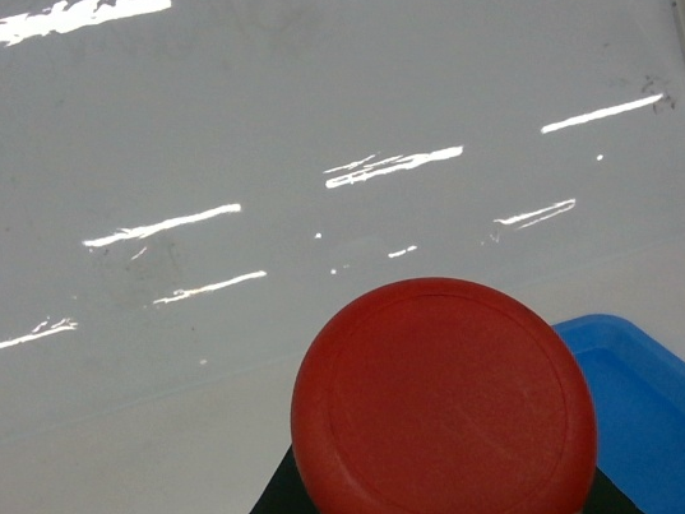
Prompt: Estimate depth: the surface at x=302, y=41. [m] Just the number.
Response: 0.656

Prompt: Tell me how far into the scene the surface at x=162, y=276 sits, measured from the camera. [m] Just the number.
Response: 0.649

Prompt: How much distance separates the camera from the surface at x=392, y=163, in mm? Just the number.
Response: 678

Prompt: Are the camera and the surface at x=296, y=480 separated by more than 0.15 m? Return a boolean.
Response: false

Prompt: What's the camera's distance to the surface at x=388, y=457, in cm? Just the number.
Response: 6.0

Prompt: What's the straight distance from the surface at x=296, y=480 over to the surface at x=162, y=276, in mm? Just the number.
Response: 618

